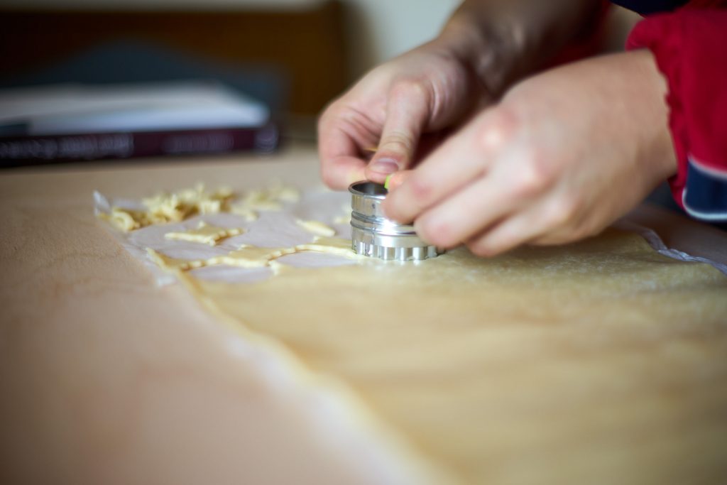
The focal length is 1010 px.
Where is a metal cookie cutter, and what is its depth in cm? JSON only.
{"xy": [383, 229], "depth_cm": 51.9}
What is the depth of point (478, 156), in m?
0.435
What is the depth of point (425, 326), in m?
0.444
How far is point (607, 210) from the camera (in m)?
0.446
